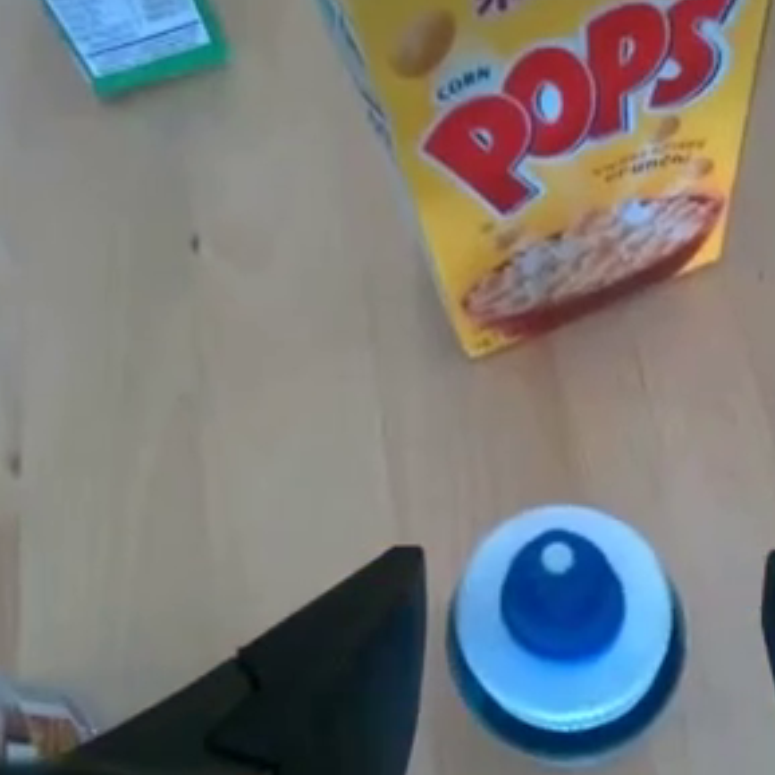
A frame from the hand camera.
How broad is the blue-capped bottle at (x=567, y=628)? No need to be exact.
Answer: Close to 3 cm.
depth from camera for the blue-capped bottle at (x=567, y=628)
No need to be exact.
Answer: Roughly 10 cm from the viewpoint.
